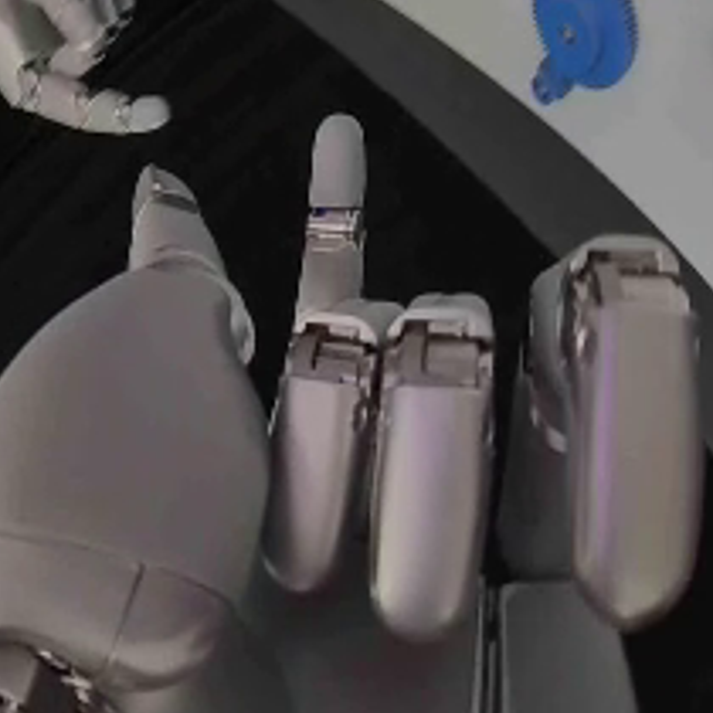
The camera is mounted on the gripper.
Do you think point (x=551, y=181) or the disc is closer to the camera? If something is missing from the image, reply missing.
It's the disc.

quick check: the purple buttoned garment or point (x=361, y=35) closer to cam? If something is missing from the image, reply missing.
missing

